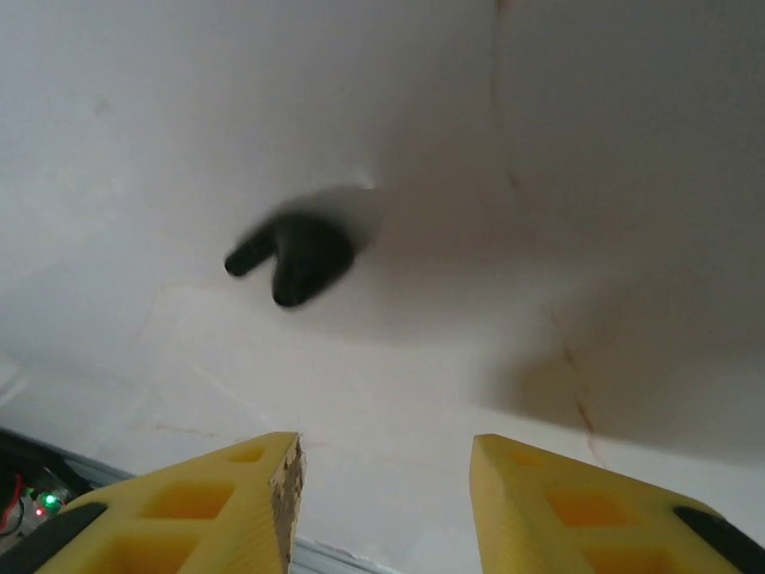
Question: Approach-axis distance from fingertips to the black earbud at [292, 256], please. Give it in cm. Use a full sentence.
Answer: Ignoring sideways offset, the black earbud at [292, 256] is ahead of the fingertips along the approach axis by 0.6 centimeters.

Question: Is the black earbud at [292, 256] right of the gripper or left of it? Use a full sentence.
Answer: To center on the black earbud at [292, 256], the arm must translate left.

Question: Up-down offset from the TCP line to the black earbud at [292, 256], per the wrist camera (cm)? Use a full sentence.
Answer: In the gripper's own frame, the black earbud at [292, 256]'s up/down displacement from the approach line is 4.0 centimeters up.

